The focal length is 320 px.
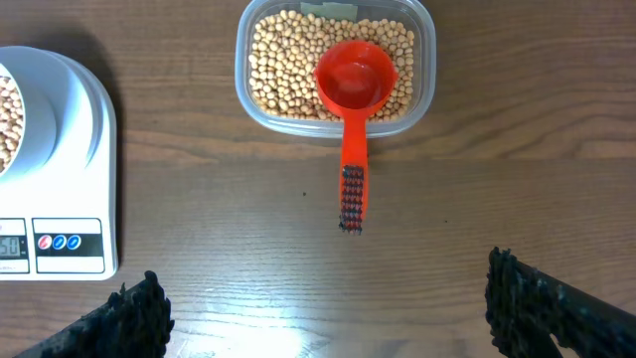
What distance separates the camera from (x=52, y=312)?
1.068 feet

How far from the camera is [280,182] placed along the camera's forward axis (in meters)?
0.327

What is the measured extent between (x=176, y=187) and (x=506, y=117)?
13.52 inches

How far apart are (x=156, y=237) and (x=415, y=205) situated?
0.265 m

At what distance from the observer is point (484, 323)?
32.3cm

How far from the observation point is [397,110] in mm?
270

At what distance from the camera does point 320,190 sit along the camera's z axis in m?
0.326

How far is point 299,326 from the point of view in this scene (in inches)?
12.76

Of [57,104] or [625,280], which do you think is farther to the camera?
[625,280]

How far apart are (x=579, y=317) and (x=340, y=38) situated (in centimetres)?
26.9

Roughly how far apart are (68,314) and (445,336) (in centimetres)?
38.4

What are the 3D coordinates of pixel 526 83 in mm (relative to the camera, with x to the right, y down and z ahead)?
(216, -96, 327)

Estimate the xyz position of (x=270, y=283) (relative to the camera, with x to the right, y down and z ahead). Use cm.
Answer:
(-4.4, 10.7, 32.5)

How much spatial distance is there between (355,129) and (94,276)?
11.32 inches

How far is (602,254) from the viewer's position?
1.060 ft

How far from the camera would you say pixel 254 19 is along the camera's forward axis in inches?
10.27

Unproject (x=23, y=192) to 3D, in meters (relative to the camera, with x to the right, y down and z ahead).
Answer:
(-0.276, 0.014, 0.302)

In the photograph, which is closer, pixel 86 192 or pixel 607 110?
pixel 86 192

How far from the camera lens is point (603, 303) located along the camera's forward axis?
63 mm

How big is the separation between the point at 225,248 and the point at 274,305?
0.077m
